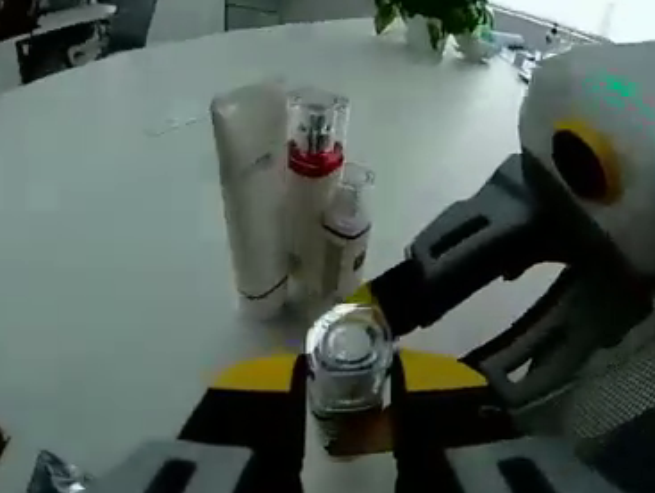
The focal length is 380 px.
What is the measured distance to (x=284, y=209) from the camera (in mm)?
255

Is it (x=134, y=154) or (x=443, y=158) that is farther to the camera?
(x=443, y=158)

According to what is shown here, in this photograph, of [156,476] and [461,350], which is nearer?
[156,476]

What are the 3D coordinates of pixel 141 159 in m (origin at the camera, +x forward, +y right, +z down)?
(0.467, -0.259, -0.110)

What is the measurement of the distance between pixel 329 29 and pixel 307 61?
523mm

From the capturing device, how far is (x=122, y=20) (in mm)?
1662

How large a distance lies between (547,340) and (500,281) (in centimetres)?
25.5

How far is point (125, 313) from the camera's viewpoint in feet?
0.945

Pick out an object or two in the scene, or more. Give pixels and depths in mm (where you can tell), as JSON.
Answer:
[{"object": "clear cap", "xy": [348, 358]}, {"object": "red-collared pump bottle", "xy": [313, 168], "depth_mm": 245}, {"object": "round white table", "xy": [93, 236], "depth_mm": 348}, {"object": "white tube", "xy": [250, 192], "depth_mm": 214}, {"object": "small white pump bottle", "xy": [345, 233], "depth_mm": 259}]

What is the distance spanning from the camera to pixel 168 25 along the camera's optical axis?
7.749 ft

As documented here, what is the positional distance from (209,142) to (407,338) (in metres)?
0.390

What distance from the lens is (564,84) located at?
78mm

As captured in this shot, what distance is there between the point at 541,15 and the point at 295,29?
1694mm

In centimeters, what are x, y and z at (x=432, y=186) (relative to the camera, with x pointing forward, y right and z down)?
(46.8, 13.6, -7.5)

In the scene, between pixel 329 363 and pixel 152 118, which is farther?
pixel 152 118

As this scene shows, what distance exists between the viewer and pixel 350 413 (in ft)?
0.416

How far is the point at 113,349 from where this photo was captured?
261 millimetres

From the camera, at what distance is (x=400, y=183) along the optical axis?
46.8cm
